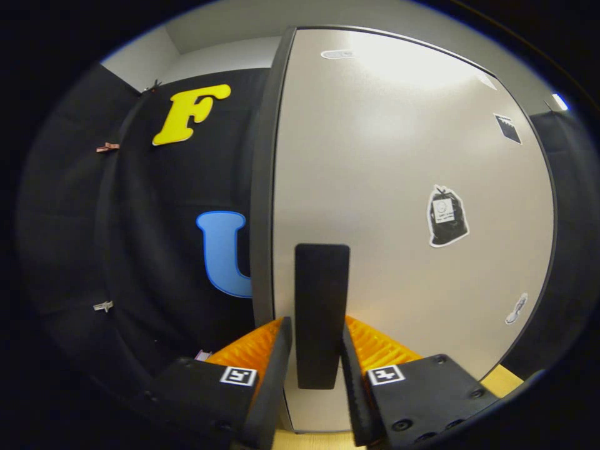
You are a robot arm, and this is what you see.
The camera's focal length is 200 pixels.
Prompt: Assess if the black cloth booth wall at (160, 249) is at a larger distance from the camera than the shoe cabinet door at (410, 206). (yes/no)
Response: Yes

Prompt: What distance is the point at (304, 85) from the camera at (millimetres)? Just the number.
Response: 135

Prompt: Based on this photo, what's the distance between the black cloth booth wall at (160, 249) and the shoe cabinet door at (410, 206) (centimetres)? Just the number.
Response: 68.0

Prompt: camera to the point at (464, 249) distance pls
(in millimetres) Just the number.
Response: 131

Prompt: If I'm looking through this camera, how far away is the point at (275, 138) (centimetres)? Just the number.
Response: 13.6

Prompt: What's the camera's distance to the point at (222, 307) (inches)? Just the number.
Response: 22.0

